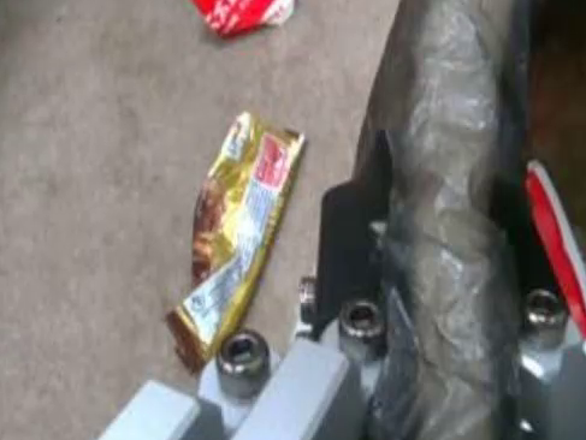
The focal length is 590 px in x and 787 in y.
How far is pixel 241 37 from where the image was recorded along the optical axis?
2.103 ft

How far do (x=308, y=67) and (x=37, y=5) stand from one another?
1.080 feet

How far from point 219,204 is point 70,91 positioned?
8.66 inches

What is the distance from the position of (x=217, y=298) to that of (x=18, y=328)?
0.170 m

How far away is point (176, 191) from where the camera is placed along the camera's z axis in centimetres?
55.1

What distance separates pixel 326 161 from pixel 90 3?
0.332m

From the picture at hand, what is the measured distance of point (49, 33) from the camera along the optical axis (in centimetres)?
66.9

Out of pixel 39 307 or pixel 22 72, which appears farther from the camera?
pixel 22 72

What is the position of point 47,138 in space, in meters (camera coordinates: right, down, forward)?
(-0.240, -0.061, 0.595)

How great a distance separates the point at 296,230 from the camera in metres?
0.519

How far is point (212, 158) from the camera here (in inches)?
22.29

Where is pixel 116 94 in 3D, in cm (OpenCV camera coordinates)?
(-18.1, -9.8, 61.6)

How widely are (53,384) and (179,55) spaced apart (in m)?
0.286

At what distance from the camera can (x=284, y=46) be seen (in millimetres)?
627

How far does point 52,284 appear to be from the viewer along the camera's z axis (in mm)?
518

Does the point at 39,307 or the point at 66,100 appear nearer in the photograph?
the point at 39,307

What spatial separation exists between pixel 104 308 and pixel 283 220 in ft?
0.523

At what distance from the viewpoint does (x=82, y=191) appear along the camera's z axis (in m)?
0.561

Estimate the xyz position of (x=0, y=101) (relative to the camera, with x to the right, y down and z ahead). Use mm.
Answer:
(-300, -92, 624)

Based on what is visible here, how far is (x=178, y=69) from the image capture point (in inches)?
24.62
